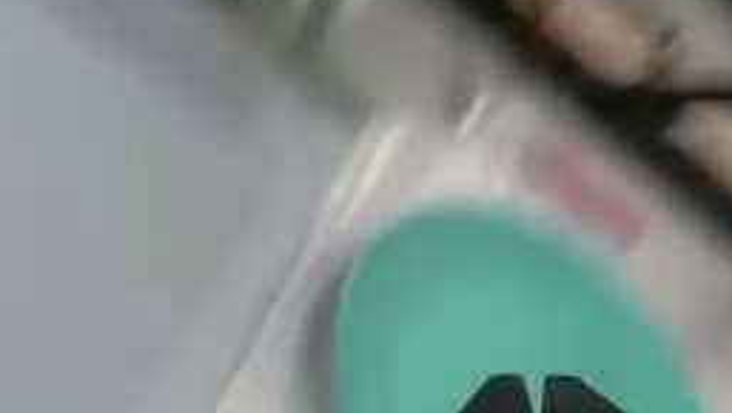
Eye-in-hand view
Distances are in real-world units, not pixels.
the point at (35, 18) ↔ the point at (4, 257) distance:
16 cm.
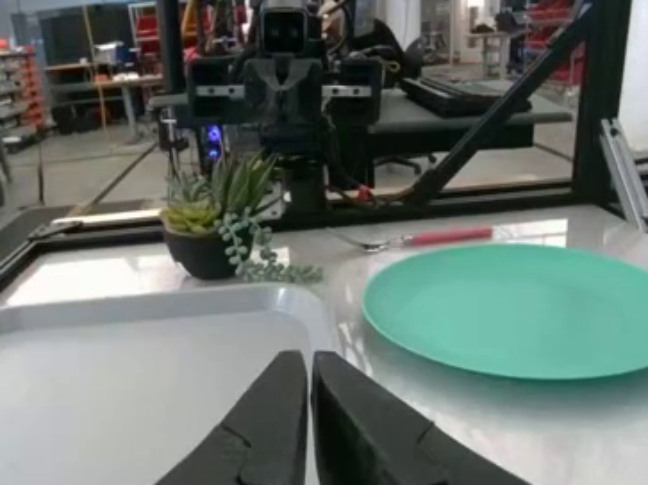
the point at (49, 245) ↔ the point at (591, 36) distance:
94 cm.
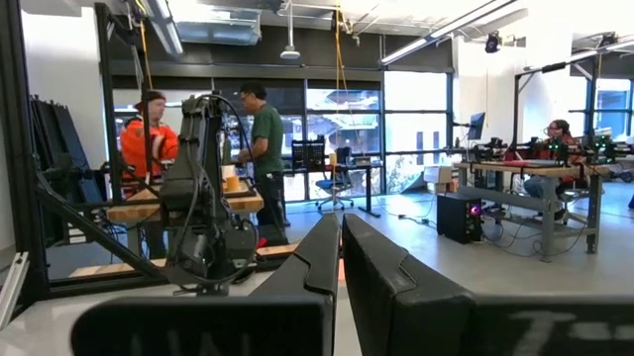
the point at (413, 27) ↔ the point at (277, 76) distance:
220 cm.
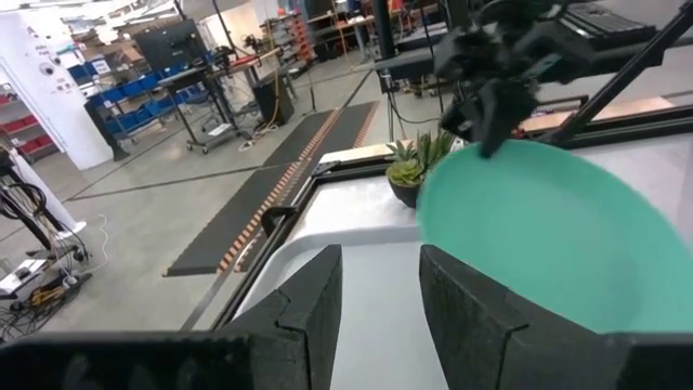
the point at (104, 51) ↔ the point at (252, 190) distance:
426 cm.
